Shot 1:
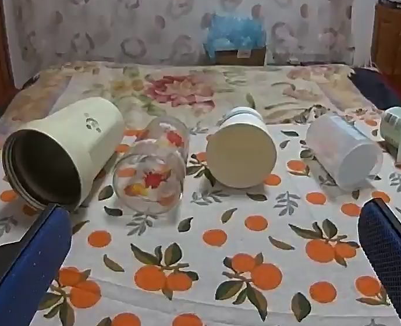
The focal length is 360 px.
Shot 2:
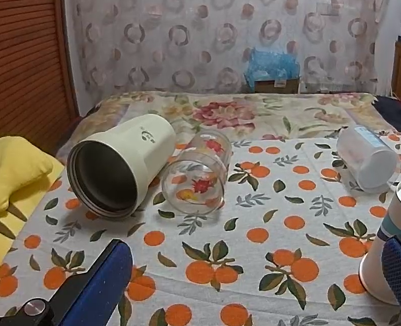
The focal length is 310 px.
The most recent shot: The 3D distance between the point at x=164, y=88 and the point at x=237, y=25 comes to 27.5 inches.
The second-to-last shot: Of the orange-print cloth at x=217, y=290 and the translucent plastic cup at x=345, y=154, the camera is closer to the orange-print cloth.
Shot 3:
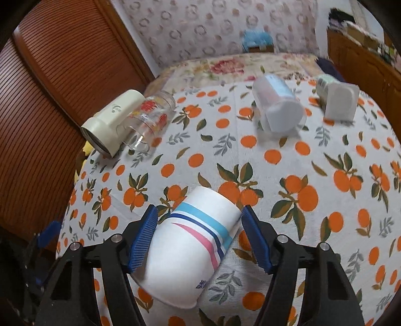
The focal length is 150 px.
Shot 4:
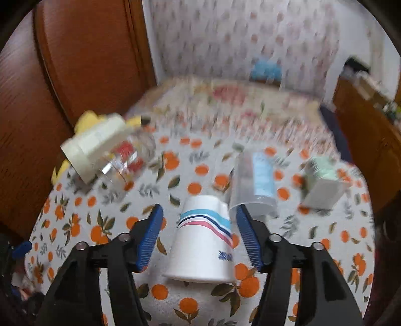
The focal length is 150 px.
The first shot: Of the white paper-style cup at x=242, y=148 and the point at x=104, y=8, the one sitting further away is the point at x=104, y=8.
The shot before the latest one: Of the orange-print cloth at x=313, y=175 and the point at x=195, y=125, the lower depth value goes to the orange-print cloth at x=313, y=175.
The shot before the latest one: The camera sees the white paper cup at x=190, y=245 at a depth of 3.6 inches.
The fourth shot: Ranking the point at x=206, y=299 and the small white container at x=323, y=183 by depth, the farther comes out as the small white container at x=323, y=183.
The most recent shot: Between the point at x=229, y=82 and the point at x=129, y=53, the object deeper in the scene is the point at x=229, y=82.
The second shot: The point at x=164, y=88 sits 88.8 inches from the camera.
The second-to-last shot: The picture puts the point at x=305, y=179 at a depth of 5.4 inches.
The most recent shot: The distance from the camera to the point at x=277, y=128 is 28.6 inches.
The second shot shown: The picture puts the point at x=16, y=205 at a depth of 20.7 inches.
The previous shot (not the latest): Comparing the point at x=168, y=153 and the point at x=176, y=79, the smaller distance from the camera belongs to the point at x=168, y=153.
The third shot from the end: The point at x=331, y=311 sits 8.1 inches from the camera.
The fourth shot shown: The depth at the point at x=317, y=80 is 49.1 inches.
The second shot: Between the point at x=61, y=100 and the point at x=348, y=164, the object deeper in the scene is the point at x=61, y=100.
